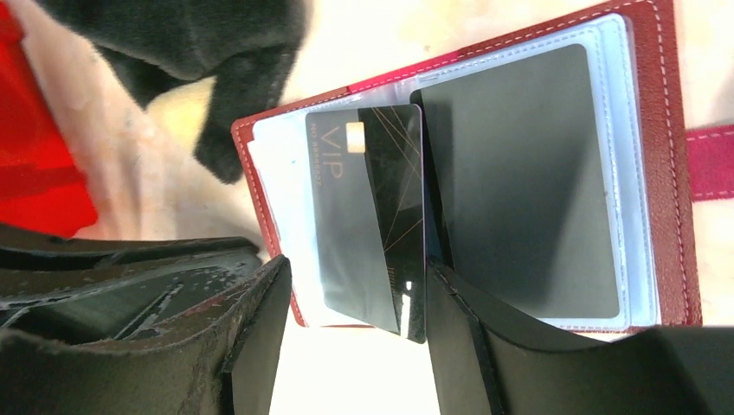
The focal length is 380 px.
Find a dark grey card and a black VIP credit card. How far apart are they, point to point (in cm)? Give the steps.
Dark grey card: pixel (511, 120), depth ≈ 11.6 cm
Black VIP credit card: pixel (365, 153), depth ≈ 13.3 cm
Difference in the image plane ≈ 4.6 cm
Depth difference = 13.3 - 11.6 = 1.7 cm
Distance = √(difference in the image plane² + depth difference²) = √(4.6² + 1.7²) = 4.9 cm
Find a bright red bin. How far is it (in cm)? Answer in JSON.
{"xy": [47, 207], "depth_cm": 21.1}
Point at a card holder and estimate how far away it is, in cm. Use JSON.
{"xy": [622, 32], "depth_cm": 10.0}
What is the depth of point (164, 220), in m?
0.215
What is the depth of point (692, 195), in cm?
11.1
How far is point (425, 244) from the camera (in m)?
0.128
